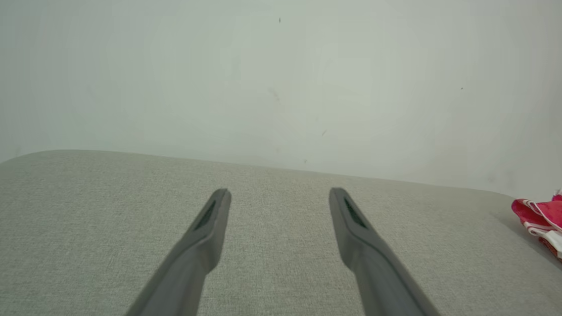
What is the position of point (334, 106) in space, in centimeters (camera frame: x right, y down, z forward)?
(14.9, -14.0, 69.4)

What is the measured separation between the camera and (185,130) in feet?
2.112

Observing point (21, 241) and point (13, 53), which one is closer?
point (21, 241)

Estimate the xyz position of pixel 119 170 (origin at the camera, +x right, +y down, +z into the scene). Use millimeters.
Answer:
(-225, 17, 331)

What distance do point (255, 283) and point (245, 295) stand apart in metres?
0.014

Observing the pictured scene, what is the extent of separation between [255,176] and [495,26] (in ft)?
2.622

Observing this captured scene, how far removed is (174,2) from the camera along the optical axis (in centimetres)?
53.5

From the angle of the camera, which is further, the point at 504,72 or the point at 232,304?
the point at 504,72

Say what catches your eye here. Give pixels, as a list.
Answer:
- garment [558,231]

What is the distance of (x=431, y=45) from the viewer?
26.65 inches

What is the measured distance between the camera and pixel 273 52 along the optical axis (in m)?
0.612

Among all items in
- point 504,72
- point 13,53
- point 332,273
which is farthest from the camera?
point 504,72

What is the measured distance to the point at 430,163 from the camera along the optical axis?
0.839m

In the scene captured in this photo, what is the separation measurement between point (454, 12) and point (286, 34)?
17.60 inches

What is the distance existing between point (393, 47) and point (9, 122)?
0.986 meters

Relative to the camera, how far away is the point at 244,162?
2.324 feet

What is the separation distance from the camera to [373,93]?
2.297 ft

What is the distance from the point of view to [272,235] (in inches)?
10.37
